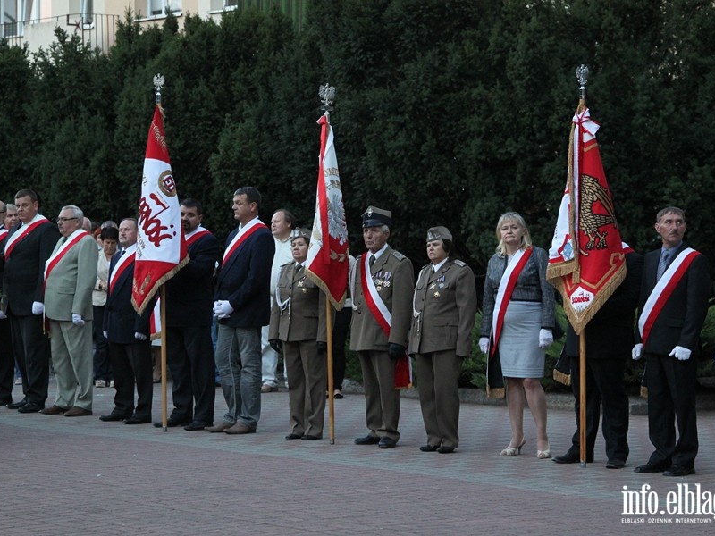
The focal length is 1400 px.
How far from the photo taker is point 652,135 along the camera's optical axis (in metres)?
15.6

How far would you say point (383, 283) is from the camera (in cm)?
1218

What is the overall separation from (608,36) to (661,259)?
6601 mm

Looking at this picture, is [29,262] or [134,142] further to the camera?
[134,142]

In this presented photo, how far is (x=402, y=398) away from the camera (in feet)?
54.8

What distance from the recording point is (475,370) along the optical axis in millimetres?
16137

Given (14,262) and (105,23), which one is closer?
(14,262)

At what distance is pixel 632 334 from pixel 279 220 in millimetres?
4585

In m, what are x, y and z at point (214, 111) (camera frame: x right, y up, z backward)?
(-2.12, 2.33, -20.79)

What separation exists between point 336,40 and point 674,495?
1016cm

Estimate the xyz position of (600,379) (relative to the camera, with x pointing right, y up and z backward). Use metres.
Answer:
(1.89, -0.87, -10.86)

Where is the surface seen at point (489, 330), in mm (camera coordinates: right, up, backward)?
(1089, -520, -11528)

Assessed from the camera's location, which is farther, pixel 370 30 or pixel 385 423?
pixel 370 30

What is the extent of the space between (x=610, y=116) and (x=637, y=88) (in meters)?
0.44

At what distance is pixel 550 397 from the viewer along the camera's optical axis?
15.4 m

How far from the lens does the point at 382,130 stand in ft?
56.8

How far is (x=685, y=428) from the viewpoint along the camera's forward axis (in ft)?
33.6

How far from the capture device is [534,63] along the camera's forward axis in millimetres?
16198

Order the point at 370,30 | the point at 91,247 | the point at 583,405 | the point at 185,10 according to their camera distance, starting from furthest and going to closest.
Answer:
the point at 185,10
the point at 370,30
the point at 91,247
the point at 583,405

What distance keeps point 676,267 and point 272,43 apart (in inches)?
464

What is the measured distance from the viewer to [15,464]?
36.1 ft

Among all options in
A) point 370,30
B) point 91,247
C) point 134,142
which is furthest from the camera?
point 134,142

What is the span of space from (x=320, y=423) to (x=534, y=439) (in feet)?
6.38
